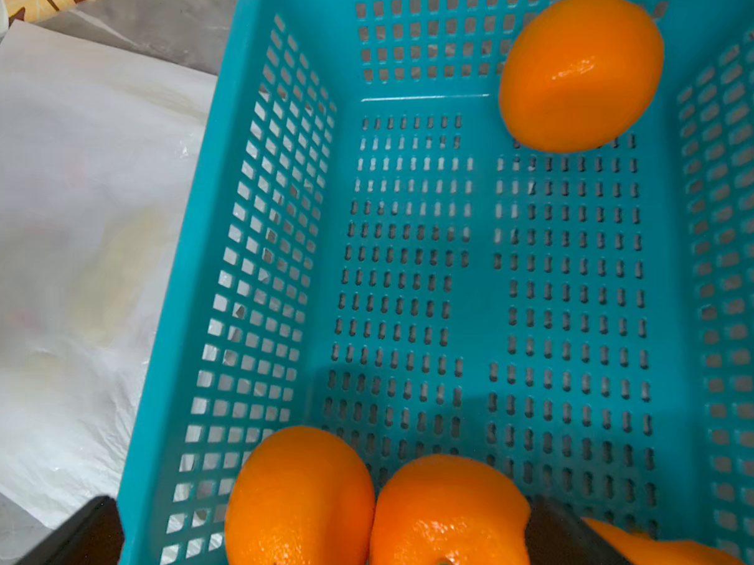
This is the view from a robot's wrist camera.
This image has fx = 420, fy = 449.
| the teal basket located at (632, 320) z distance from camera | 22 centimetres. |
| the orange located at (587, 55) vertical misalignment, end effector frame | 9 centimetres up. |
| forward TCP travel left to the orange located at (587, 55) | 16 centimetres. |
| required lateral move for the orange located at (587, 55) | Right. |
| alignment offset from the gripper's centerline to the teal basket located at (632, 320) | 16 centimetres right and 3 centimetres down. |
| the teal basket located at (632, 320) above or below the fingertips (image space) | Above. |
